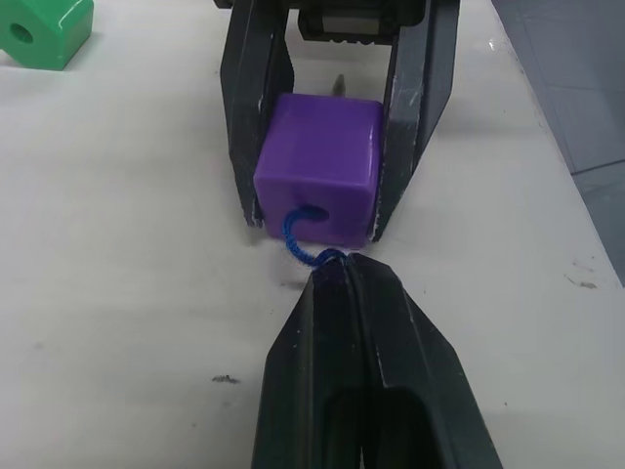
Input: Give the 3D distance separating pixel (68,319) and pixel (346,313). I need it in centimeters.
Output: 7.7
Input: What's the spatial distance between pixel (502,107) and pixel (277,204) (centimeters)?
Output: 11.2
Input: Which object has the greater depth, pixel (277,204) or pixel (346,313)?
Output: pixel (277,204)
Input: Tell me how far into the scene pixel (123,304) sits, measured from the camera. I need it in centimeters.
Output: 10.2
